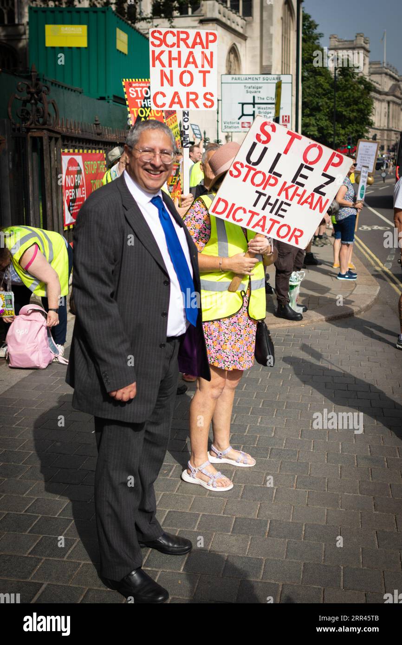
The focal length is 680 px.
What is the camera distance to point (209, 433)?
17.3 feet

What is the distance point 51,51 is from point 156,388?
20.5 meters

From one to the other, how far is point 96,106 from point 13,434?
1240 centimetres

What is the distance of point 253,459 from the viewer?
181 inches

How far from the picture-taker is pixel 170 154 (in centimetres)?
300

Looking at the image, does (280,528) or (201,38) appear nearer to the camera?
(280,528)

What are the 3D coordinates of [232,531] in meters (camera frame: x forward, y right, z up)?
(3.76, 0.17, -1.16)

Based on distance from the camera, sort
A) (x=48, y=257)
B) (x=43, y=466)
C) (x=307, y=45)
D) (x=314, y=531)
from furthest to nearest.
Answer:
1. (x=307, y=45)
2. (x=48, y=257)
3. (x=43, y=466)
4. (x=314, y=531)

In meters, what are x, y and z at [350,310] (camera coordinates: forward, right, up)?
(9.34, 2.06, 0.17)

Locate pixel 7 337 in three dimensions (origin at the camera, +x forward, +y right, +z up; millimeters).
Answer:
(6723, -1918, -150)

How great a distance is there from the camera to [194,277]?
11.1ft

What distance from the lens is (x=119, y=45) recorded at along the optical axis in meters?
20.3

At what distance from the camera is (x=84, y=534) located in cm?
372

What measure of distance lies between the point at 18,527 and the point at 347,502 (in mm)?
1923

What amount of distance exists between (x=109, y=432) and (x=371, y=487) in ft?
6.52

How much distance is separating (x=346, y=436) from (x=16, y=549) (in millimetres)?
2597

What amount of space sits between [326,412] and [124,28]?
1862 centimetres

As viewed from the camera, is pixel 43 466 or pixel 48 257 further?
pixel 48 257

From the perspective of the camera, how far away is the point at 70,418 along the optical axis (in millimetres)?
5387

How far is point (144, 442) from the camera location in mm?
3322

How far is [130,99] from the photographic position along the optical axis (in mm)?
12297
